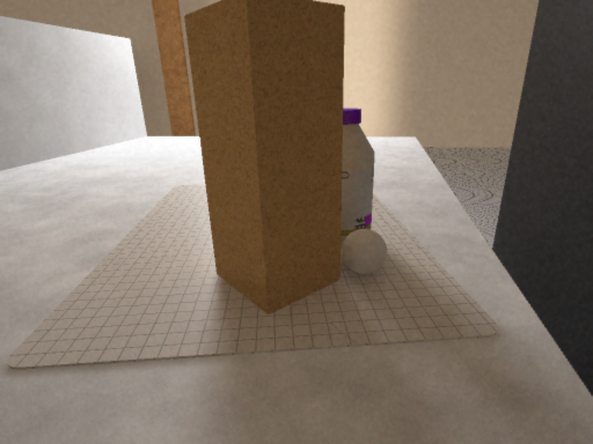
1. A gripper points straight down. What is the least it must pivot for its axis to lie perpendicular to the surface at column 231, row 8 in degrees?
90°
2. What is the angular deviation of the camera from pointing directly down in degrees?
69°
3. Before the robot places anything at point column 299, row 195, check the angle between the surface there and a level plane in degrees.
90°
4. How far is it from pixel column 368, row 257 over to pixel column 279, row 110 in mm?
143 millimetres
